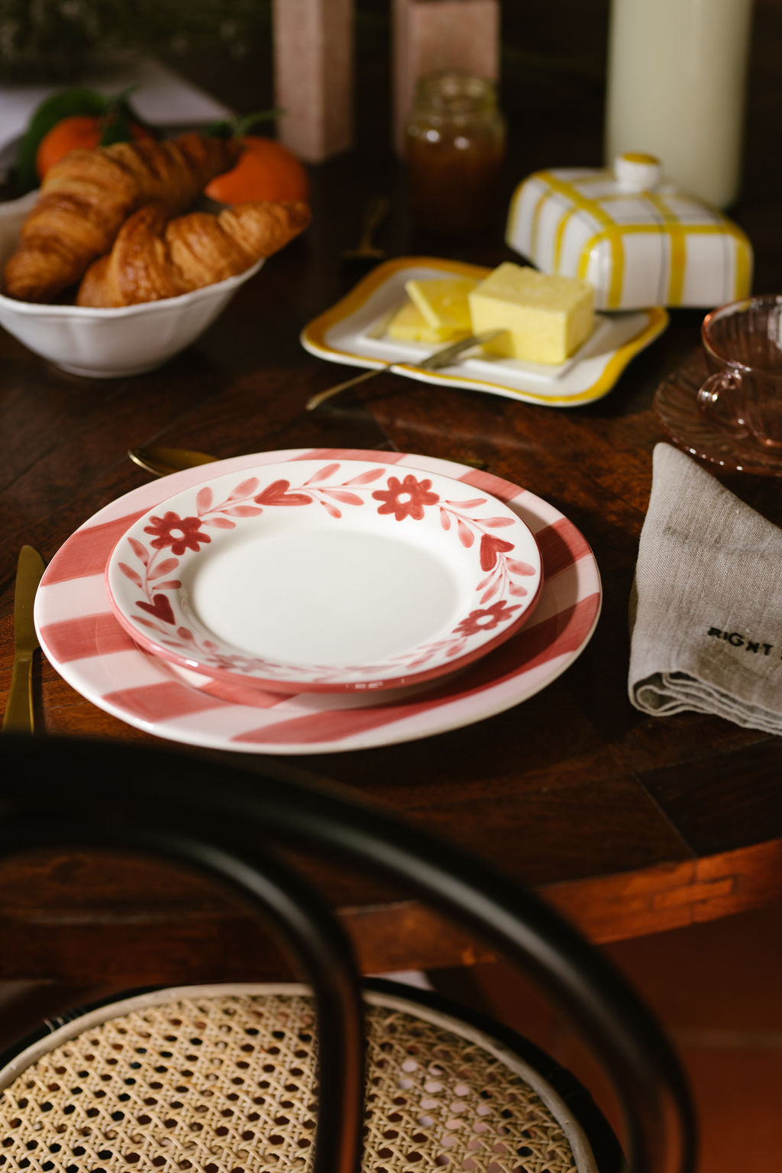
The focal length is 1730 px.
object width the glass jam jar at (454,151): 0.072 m.
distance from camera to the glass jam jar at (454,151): 1.242 m.
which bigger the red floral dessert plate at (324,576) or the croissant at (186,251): The red floral dessert plate.
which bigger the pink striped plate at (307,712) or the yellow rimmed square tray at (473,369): The pink striped plate.
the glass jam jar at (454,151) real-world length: 0.120 m.
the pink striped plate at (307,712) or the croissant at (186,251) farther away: The croissant.
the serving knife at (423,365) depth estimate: 1.028 m.
